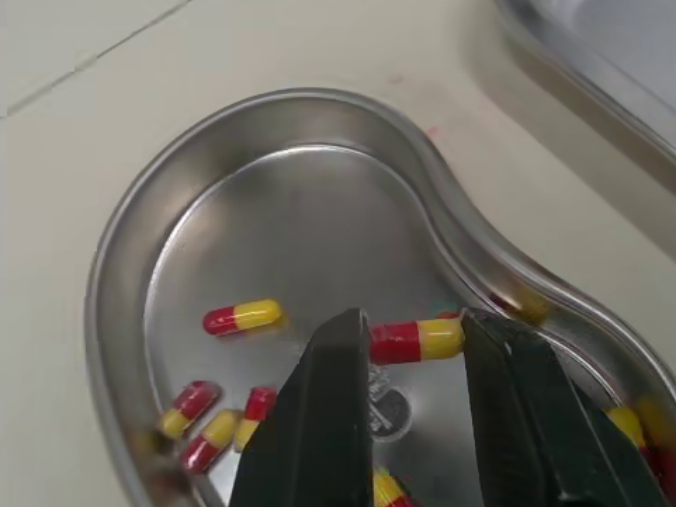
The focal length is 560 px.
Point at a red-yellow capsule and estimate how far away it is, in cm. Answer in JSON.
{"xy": [252, 315], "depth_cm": 16.7}
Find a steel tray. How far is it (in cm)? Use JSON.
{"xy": [308, 197], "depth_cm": 18.5}
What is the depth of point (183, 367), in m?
0.17
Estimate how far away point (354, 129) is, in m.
0.18
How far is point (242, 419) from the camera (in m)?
0.16
